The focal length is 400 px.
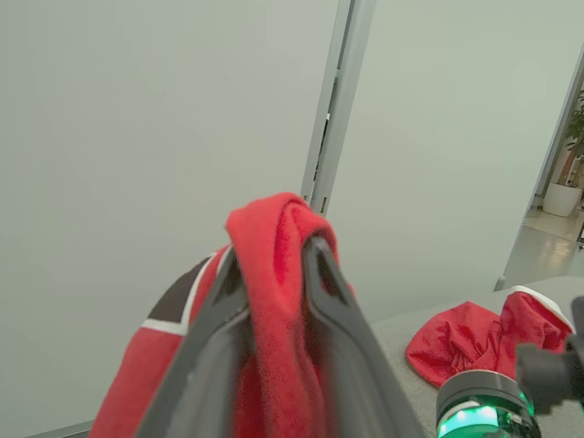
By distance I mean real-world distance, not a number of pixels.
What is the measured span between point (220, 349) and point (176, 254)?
63.3 cm

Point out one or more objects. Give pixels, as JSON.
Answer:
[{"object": "jersey", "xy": [273, 221]}, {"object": "seat", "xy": [401, 332]}]

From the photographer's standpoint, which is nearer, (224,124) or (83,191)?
(83,191)

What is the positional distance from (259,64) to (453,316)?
1.629 feet

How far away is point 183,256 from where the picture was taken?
0.684 meters

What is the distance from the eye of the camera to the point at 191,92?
1.987 feet

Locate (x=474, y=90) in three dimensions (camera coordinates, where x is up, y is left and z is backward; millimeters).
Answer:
(326, -463, -1042)

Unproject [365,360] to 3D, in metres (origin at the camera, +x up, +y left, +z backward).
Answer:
(-0.024, -0.012, -0.068)

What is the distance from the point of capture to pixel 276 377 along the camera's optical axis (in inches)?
3.03

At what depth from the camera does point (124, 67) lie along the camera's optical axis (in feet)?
1.753

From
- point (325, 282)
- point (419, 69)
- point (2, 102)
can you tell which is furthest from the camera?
point (419, 69)

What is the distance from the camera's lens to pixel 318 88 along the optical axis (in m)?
0.754

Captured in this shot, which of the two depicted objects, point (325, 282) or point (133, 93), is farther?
point (133, 93)

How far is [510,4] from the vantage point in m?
1.016

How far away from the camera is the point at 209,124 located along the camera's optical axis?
0.640 m

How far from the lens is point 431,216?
1111mm

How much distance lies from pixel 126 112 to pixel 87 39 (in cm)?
10.4

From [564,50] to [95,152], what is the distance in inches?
54.69
